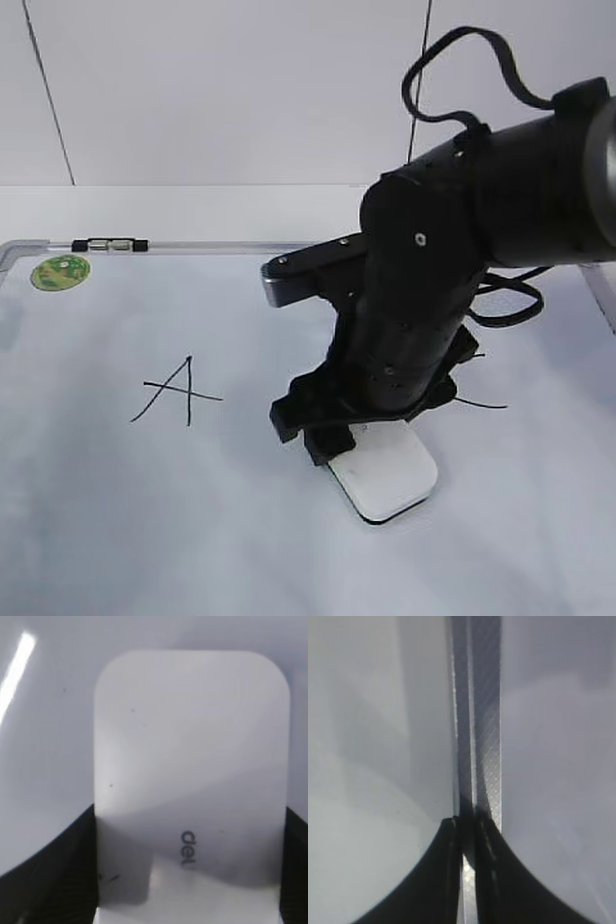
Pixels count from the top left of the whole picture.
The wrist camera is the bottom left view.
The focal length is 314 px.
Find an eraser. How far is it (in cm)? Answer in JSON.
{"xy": [189, 731], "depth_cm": 9.4}
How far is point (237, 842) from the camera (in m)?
0.097
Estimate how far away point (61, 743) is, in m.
0.133
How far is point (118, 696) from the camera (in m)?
0.093
